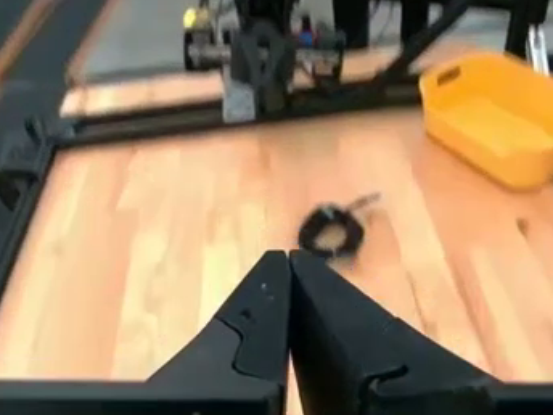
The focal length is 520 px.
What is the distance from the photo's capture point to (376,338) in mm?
70

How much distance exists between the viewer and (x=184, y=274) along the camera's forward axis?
2.055 ft

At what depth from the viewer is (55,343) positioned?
1.879ft

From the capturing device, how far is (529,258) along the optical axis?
59.8 centimetres

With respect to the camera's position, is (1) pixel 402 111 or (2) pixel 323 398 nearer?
(2) pixel 323 398

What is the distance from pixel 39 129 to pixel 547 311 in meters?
0.790

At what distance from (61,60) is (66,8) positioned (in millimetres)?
732

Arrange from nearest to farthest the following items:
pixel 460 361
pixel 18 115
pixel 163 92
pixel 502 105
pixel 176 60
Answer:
1. pixel 460 361
2. pixel 502 105
3. pixel 163 92
4. pixel 18 115
5. pixel 176 60

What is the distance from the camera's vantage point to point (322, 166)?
74.1 cm

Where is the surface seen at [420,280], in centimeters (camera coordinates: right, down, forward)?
(15.7, 8.0, 59.0)

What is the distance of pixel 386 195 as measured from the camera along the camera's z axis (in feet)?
2.254

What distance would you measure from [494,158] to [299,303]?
0.635 m

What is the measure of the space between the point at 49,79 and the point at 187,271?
247.9 centimetres

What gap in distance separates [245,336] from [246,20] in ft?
1.829

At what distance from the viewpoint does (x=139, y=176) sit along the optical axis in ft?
2.515

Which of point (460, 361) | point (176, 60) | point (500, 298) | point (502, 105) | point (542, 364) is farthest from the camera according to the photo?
point (176, 60)

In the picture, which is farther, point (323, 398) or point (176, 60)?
point (176, 60)

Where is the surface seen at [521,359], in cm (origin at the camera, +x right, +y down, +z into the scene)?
(23.1, 14.4, 51.4)

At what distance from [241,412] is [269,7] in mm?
583

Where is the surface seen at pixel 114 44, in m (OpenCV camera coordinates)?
(-0.934, -0.941, 2.913)

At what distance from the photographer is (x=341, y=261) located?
619 millimetres

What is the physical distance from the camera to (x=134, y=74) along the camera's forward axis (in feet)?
8.679

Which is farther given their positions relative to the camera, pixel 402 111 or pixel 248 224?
pixel 402 111
